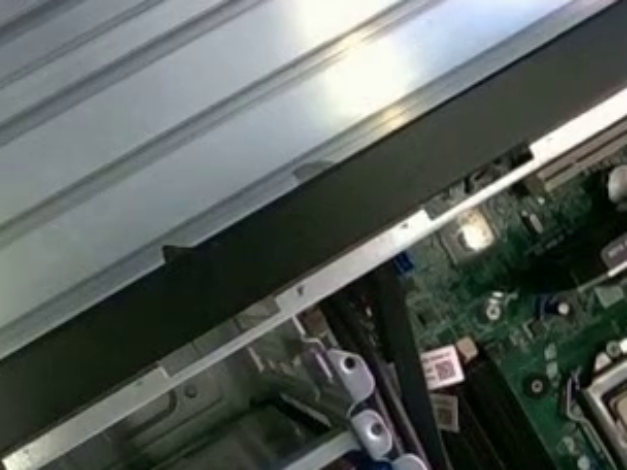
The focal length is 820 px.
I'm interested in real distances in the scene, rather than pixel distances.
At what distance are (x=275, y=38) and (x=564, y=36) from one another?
19.1 centimetres

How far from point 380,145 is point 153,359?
7.5 centimetres

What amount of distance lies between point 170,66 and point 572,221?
0.196 m

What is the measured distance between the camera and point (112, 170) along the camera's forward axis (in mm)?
364

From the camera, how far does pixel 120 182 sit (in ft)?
1.195

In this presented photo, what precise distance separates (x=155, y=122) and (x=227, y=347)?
197mm

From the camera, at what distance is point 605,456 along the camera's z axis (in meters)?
0.381

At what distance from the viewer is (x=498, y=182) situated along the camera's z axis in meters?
0.216

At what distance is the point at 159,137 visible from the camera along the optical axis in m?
0.370

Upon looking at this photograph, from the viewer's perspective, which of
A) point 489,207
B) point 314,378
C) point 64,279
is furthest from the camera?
point 489,207

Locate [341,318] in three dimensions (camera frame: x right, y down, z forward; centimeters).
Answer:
(0.9, 3.0, 29.6)

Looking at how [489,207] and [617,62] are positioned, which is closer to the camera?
[617,62]

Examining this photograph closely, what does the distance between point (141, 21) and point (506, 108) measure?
215mm

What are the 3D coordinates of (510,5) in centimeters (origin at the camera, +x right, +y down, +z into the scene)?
(9.2, -11.0, 41.2)

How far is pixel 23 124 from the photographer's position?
357 millimetres

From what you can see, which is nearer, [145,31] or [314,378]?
[314,378]

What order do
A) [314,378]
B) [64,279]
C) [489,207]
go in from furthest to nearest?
[489,207]
[64,279]
[314,378]

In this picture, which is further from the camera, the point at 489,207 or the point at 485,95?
the point at 489,207

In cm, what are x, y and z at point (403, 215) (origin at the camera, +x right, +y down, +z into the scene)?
(2.1, -0.5, 20.5)

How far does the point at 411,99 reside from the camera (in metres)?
0.397

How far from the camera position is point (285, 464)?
21.5 cm

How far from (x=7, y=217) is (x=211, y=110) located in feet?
0.345

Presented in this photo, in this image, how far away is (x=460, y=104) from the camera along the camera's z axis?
0.687 feet
